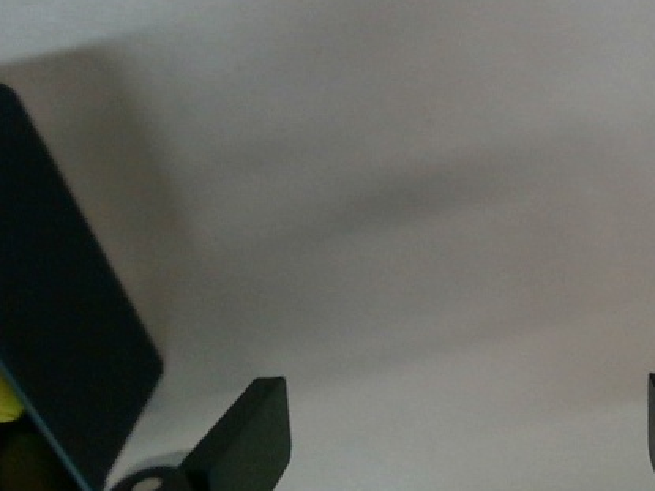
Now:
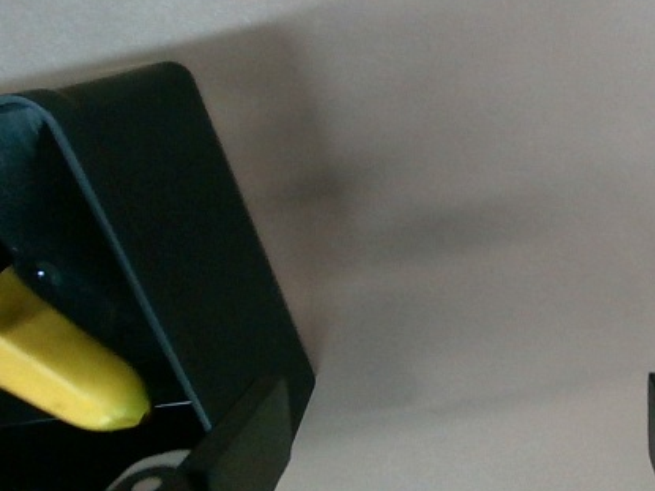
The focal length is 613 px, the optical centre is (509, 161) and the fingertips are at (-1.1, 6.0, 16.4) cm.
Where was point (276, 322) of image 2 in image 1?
[124, 326]
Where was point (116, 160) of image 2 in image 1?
out of view
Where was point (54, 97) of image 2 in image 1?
out of view
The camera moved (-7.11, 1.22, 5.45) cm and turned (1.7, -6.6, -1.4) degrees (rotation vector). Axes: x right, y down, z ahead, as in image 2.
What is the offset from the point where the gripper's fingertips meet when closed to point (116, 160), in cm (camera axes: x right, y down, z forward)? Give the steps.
Match in image 1: out of view, so can't triangulate
Estimated depth ≈ 25.7 cm
Right of the camera ≈ -16.7 cm
Down from the camera ≈ -0.1 cm
From the fingertips = (right, down, depth) - fingertips = (-16.7, -0.1, 25.7) - (-1.1, 6.0, 16.4) = (-15.6, -6.1, 9.3) cm
Between the fingers? no
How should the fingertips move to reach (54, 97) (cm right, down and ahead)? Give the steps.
Match in image 1: out of view, so can't triangulate
Estimated depth ≈ 23.9 cm
Right of the camera ≈ -18.0 cm
Down from the camera ≈ -2.6 cm
From the fingertips = (right, down, depth) - fingertips = (-18.0, -2.6, 23.9) - (-1.1, 6.0, 16.4) = (-16.9, -8.6, 7.5) cm
Between the fingers? no
